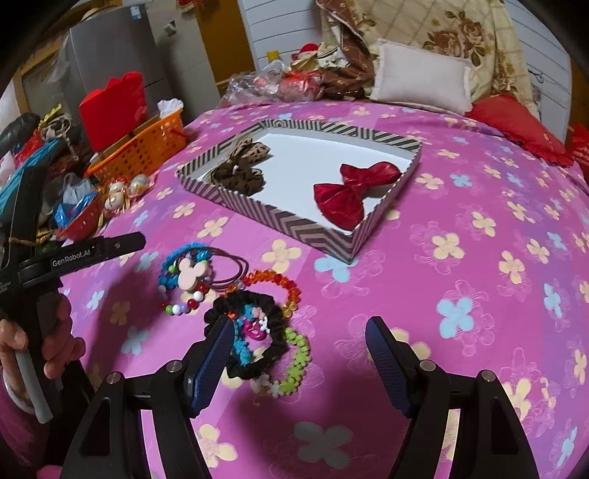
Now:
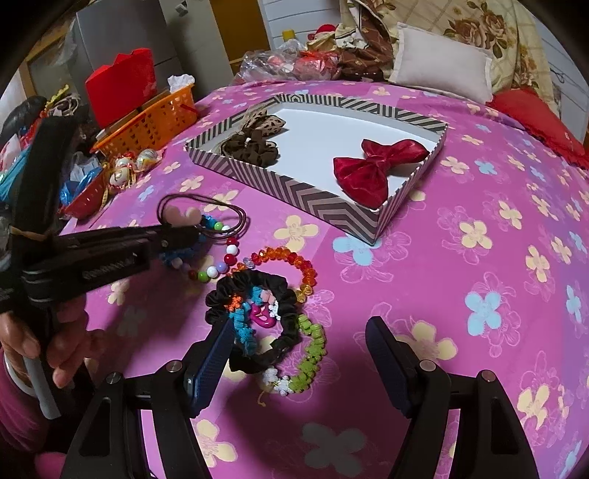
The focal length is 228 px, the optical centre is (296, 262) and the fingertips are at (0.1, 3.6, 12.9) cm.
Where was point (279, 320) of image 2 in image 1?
[268, 332]
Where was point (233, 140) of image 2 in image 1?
[222, 169]
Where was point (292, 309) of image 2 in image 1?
[280, 322]
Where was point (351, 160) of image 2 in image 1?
[330, 185]
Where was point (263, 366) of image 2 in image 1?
[256, 373]
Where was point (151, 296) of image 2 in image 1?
[152, 318]
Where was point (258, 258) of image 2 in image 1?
[248, 280]
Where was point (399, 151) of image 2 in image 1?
[374, 174]
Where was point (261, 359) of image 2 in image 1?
[254, 366]
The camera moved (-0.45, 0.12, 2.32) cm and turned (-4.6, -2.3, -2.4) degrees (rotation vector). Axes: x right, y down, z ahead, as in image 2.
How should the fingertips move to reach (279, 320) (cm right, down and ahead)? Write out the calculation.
In image 1: (268, 332)
Lens distortion: small
Without the rotation = (268, 332) rotated by (4.6, 2.3, 2.4) degrees = (275, 311)
Parallax in y = 311 - 320 = -9 px, too small to triangulate
Depth ~ 14.5 cm
Right of the camera = (x - centre x) * depth / focal length = (279 - 296) * 14.5 / 228 = -1.1 cm
Down from the camera = (y - centre y) * depth / focal length = (320 - 262) * 14.5 / 228 = 3.7 cm
From the fingertips = (right, down, depth) - fingertips = (-1.1, 3.7, 14.5) - (0.1, 3.6, 12.9) = (-1.2, 0.1, 1.6) cm
Between the fingers? maybe
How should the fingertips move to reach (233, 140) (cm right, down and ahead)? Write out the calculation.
In image 1: (222, 169)
Lens distortion: too large to triangulate
Depth ~ 26.8 cm
Right of the camera ~ -8.4 cm
Down from the camera ~ -16.4 cm
From the fingertips = (right, down, depth) - fingertips = (-8.4, -16.4, 26.8) - (0.1, 3.6, 12.9) = (-8.5, -20.0, 13.9) cm
Between the fingers? no
